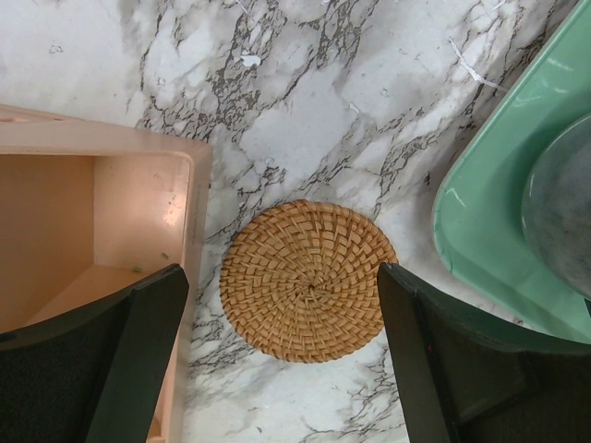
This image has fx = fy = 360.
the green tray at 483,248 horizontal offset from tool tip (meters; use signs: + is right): +0.12
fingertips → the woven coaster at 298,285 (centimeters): 7
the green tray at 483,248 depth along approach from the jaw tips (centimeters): 4
